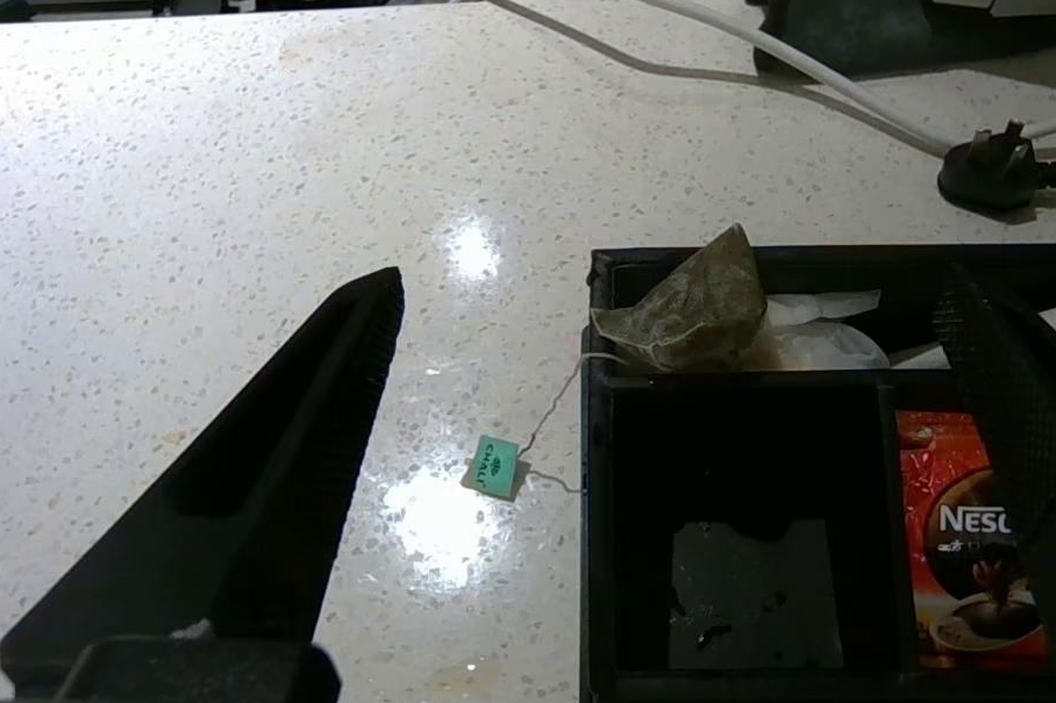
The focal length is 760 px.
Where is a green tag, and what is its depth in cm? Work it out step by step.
Location: (494, 466)
Edges: (486, 493), (501, 439)
Size in the image = sqrt((501 - 486)^2 + (493 - 439)^2) = 56 px
True size ≈ 2.0 cm
Depth = focal length * true size / size in the image = 760 * 2.0 / 56 = 27.1 cm
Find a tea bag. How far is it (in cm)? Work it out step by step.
Location: (685, 329)
Edges: (634, 356), (759, 281)
Size in the image = sqrt((759 - 634)^2 + (356 - 281)^2) = 146 px
True size ≈ 3.9 cm
Depth = focal length * true size / size in the image = 760 * 3.9 / 146 = 20.3 cm
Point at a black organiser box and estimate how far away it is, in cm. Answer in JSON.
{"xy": [742, 463], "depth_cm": 24.0}
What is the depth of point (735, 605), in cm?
25.1
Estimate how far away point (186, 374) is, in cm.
30.4
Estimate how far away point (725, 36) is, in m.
0.39
